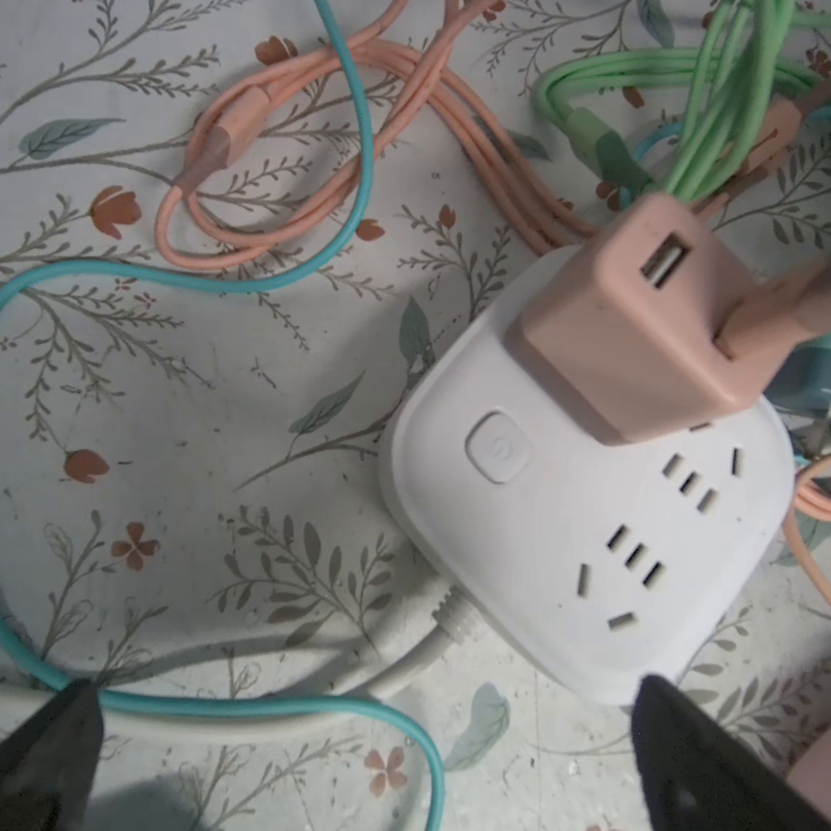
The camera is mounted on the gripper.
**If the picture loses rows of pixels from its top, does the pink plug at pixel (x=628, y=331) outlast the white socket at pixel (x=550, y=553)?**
no

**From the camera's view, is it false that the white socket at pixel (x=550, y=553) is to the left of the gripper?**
yes

